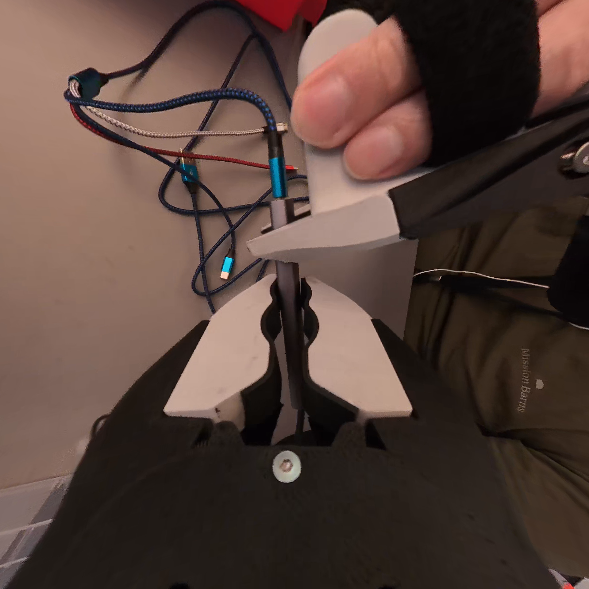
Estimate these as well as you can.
The spot at pixel (305, 552) sits 4 cm from the camera.
Measured point to point, the spot at pixel (105, 202) and the spot at pixel (43, 242) are 5 cm apart.
Seen from the camera, the spot at pixel (84, 317) lies at a depth of 21 cm.
Between the spot at pixel (17, 27) and the spot at pixel (286, 348), the one that lies farther from the camera is the spot at pixel (17, 27).
